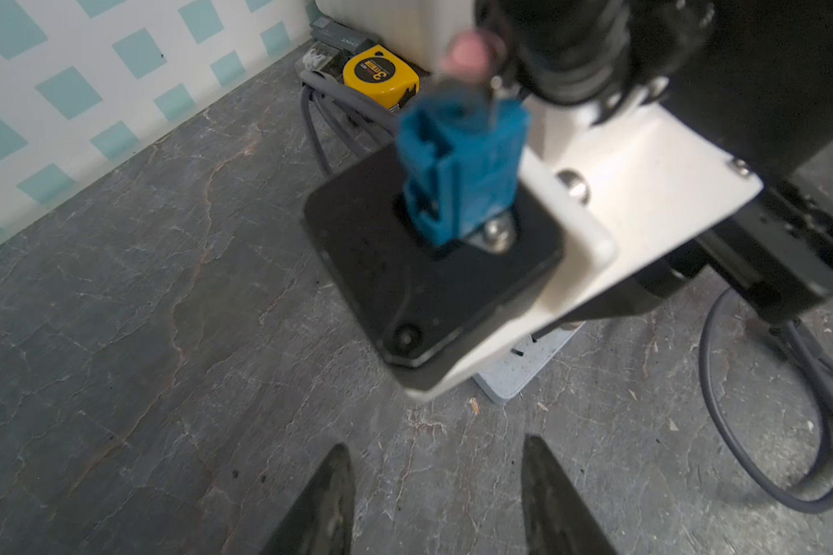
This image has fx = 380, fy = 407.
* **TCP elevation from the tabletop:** 12.8cm
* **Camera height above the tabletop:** 23.5cm
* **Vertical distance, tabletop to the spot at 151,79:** 1.5cm
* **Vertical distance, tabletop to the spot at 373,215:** 18.9cm
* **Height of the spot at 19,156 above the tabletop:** 1.7cm
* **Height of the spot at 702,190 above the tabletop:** 16.5cm
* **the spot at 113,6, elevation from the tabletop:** 7.1cm
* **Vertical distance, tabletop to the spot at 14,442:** 0.0cm
